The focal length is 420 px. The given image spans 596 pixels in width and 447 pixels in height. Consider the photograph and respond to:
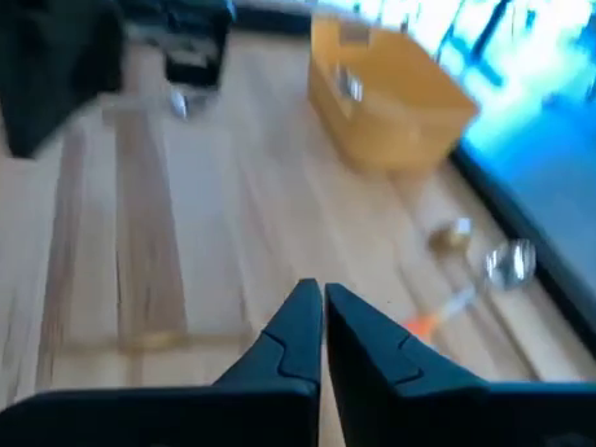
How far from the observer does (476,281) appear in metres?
0.376

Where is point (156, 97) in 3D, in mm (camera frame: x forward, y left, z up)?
(439, 149, 132)

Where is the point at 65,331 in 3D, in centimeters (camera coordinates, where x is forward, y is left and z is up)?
(25.8, 14.5, -6.7)

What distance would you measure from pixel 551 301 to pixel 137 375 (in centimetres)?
35.4

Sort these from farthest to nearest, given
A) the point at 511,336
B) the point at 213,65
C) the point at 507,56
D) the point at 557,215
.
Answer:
1. the point at 507,56
2. the point at 557,215
3. the point at 511,336
4. the point at 213,65

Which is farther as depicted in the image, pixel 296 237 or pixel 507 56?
pixel 507 56

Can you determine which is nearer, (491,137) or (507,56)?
(491,137)

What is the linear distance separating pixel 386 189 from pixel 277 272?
0.545 ft

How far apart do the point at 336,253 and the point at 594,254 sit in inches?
79.47

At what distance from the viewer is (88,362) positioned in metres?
0.249

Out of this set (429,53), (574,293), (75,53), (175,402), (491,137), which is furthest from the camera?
(491,137)

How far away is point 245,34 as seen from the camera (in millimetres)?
588

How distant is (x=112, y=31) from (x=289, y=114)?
11.49 inches

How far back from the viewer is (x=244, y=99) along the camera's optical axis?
0.479 m

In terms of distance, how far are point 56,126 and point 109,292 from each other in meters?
0.133

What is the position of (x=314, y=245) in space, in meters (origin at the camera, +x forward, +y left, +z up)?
(0.357, -0.014, -0.019)

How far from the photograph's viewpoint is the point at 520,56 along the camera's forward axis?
3.352 m

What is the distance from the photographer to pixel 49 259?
287 mm

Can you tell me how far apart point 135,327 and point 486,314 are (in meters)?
0.277

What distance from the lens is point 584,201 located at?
85.60 inches

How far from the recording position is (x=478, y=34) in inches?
128.78

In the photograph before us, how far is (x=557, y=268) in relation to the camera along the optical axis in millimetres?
388

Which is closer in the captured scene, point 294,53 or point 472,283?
point 472,283
